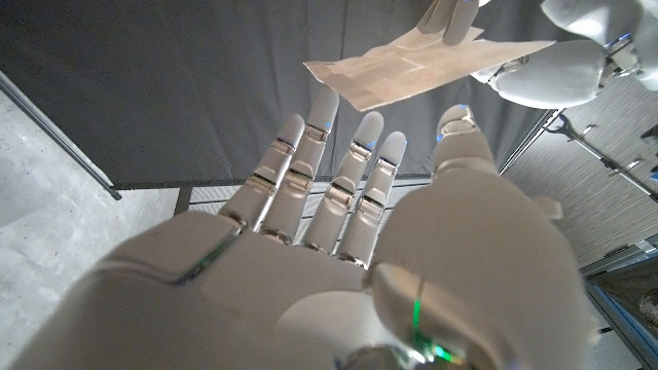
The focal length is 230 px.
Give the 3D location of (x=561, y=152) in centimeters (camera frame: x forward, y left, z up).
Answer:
(190.4, -190.8, 31.2)

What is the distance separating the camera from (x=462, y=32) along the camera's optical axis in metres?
0.15

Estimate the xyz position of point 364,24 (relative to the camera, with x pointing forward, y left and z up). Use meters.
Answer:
(0.541, -0.075, 0.370)

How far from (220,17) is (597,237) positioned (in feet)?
8.41

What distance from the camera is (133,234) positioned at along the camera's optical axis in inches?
42.14

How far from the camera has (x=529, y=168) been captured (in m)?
2.17

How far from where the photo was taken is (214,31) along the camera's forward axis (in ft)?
1.64

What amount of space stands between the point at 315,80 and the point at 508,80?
512mm

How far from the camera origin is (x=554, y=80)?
6.77 inches

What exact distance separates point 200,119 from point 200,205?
1.10 m

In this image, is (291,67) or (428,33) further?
(291,67)

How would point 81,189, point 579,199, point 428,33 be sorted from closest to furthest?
point 428,33 → point 81,189 → point 579,199

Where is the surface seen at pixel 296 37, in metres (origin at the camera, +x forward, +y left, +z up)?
(0.535, 0.085, 0.337)

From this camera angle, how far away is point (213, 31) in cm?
50.0

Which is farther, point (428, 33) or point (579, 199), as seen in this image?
point (579, 199)

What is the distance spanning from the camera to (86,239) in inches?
32.14

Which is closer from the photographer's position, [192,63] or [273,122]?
[192,63]

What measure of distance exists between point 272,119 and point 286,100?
0.07m

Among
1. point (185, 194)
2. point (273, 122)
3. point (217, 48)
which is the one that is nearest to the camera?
point (217, 48)

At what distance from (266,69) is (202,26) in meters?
0.15

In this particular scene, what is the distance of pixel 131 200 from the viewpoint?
1073mm

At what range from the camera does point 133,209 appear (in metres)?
1.08

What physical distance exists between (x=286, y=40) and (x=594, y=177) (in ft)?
7.75
